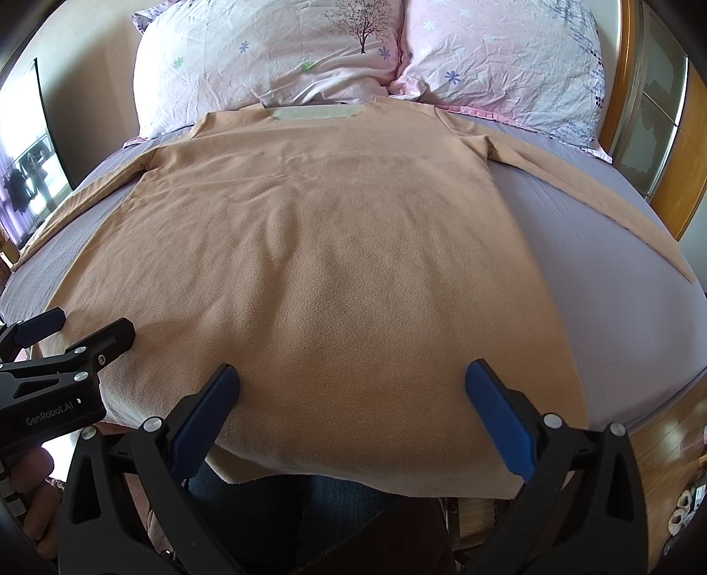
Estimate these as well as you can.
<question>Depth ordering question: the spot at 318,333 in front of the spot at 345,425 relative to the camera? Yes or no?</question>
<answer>No</answer>
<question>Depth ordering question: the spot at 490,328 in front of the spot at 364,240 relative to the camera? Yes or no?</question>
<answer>Yes</answer>
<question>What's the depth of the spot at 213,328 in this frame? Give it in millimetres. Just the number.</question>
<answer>99</answer>
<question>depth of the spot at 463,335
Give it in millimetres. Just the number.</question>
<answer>99</answer>
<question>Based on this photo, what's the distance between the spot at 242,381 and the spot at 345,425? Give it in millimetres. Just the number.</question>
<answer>39</answer>
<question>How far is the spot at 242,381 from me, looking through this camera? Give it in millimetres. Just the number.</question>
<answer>87</answer>
